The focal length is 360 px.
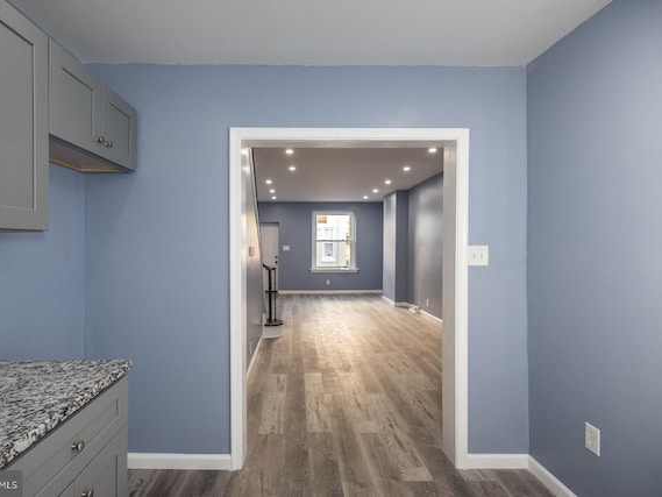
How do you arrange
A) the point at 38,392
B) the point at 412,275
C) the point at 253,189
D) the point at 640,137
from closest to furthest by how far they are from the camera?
the point at 38,392
the point at 640,137
the point at 253,189
the point at 412,275

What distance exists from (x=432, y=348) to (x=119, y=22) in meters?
4.70

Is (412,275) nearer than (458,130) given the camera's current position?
No

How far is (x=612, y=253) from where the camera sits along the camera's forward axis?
1753 millimetres

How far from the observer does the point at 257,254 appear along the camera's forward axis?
472cm

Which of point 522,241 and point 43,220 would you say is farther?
point 522,241

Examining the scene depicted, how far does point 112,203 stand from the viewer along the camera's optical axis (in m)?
2.21

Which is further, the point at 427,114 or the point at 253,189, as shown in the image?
the point at 253,189

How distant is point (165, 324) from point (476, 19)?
2452mm

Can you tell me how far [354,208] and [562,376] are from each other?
8.47 m

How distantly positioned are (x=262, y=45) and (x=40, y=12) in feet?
3.59

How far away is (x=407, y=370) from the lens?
4050mm

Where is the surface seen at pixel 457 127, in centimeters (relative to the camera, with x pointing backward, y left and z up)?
(-234, -80, 77)

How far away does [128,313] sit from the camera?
222 cm

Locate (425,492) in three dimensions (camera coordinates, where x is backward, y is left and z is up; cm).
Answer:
(-207, -53, -138)

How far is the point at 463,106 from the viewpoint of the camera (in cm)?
235

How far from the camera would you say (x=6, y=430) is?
36.4 inches

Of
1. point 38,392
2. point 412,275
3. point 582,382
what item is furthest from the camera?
point 412,275

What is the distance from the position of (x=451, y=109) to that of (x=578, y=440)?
200 cm

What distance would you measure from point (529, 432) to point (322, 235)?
8.30m

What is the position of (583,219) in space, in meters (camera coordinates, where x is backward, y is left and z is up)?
(-1.91, -1.29, 0.15)

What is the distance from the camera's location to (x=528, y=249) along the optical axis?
7.71 ft

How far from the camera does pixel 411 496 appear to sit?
2.03 meters
